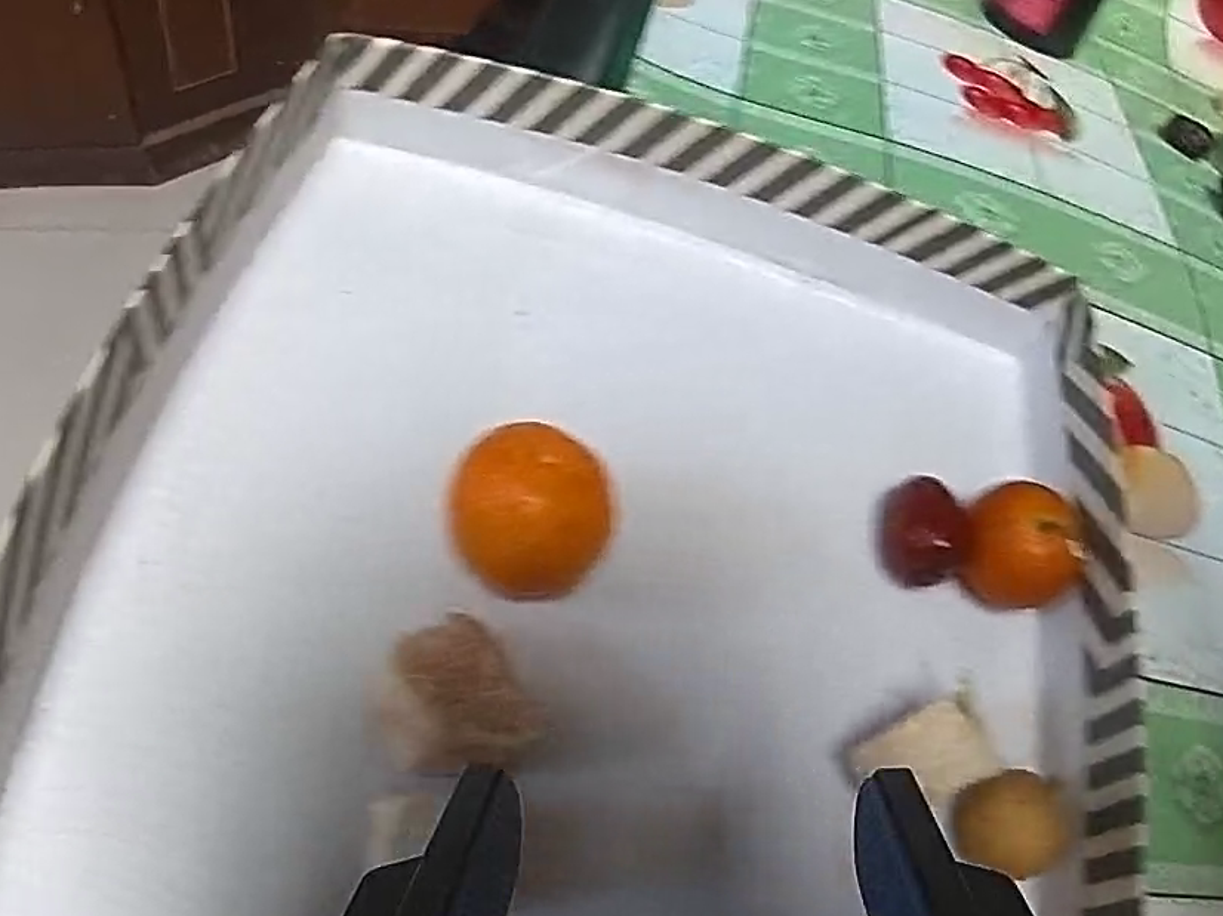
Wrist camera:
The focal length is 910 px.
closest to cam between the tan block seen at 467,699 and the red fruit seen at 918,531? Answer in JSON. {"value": "tan block"}
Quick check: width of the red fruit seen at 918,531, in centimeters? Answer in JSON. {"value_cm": 2.3}
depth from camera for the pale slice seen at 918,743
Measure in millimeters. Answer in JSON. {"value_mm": 176}
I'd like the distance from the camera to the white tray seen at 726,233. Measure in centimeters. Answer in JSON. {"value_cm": 24.5}
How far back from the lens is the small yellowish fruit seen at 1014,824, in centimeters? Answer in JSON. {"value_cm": 17.8}
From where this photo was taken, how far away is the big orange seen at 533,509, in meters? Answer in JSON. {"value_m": 0.167}
